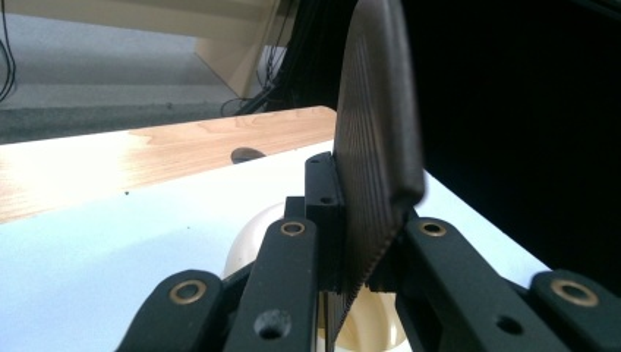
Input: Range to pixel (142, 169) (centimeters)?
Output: 30.2
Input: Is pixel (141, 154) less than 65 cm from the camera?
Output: Yes.
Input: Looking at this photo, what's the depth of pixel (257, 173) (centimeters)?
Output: 33.9
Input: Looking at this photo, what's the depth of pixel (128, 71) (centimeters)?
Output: 164.9
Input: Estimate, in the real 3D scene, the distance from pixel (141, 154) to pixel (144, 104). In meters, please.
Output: 1.374
